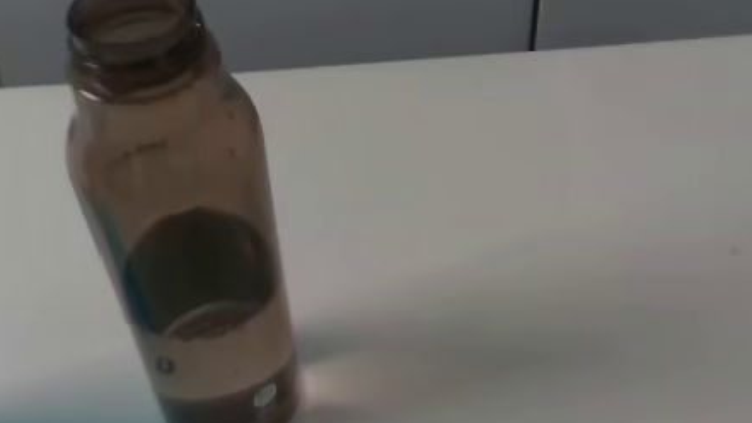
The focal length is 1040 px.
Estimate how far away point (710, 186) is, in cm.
54.0
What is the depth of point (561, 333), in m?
0.48
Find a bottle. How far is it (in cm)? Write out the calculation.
Location: (166, 152)
Edge pixels: (89, 226), (269, 199)
Size in the image = √((269 - 89)² + (226 - 199)²) = 182 px
Real size ≈ 6.1 cm
Depth = focal length · real size / size in the image = 1040 · 6.1 / 182 = 34.9 cm
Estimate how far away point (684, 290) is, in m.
0.49
